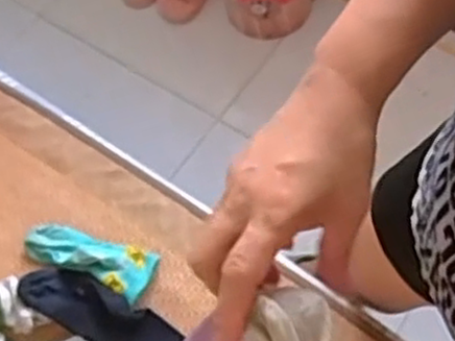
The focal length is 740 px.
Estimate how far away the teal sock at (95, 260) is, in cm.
84.6
